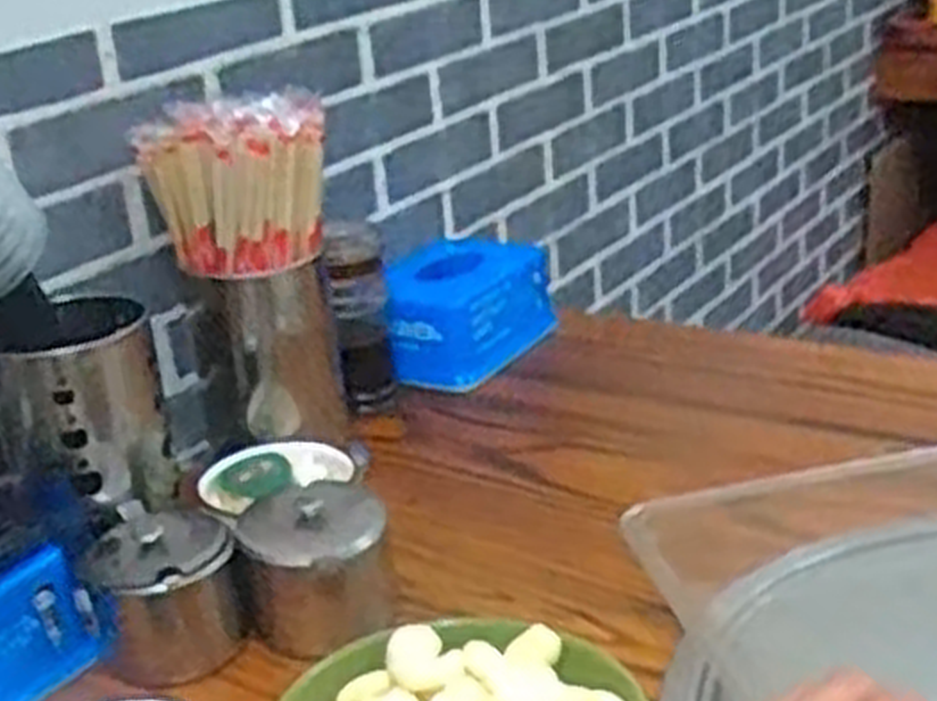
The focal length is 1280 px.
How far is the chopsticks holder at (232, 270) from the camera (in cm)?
84.3
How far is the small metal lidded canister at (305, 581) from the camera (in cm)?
70.4
